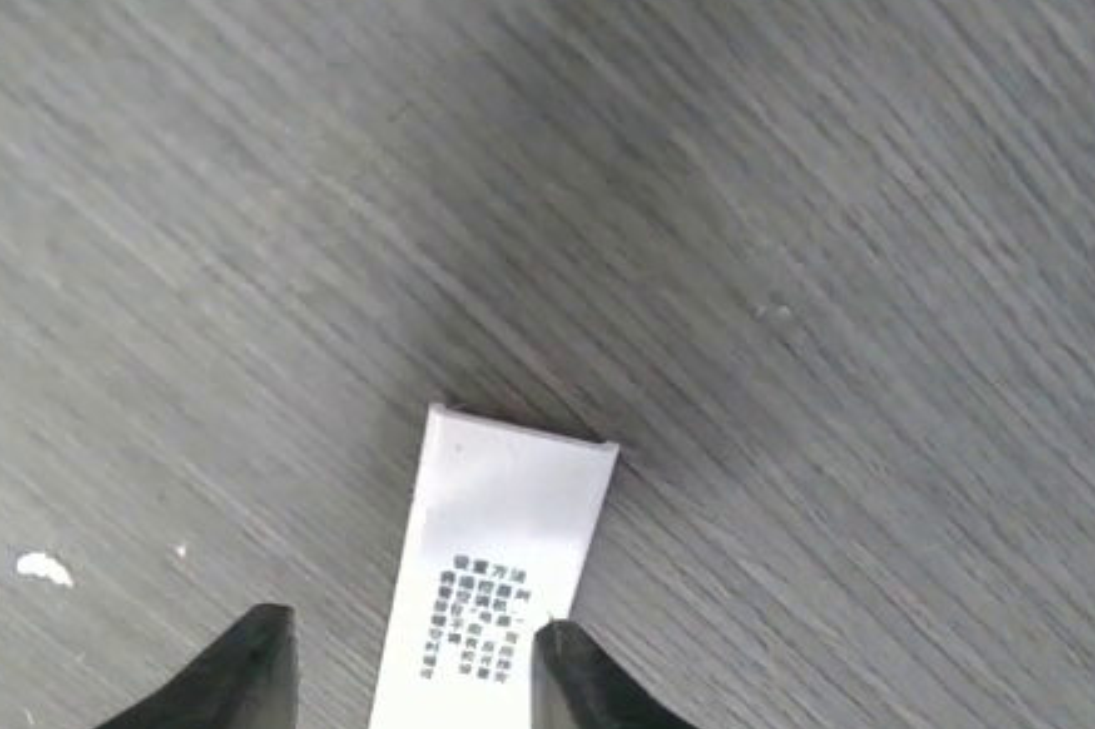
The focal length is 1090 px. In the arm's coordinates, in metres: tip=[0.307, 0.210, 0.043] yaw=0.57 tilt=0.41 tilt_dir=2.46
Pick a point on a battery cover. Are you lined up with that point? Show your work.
Battery cover: pixel (492, 554)
Where the gripper would land: (436, 531)
Error right in the image ≈ 0.009 m
Error up in the image ≈ -0.002 m
Image right, in the arm's axes = (cos(yaw), sin(yaw)) = (cos(0.57), sin(0.57)) = (0.842, 0.540)
Image up, in the arm's axes = (-sin(yaw), cos(yaw)) = (-0.540, 0.842)
Move = error right · image right + error up · image up = 0.009 · (0.842, 0.540) + (-0.002) · (-0.540, 0.842) = (0.009, 0.003) m
Target = tip + move = (0.307, 0.210) + (0.009, 0.003) = (0.316, 0.213) m
Length of the move = √(0.009² + 0.003²) = 0.009 m
Lined up (within 0.02 m)? 0.009 < 0.02, so yes
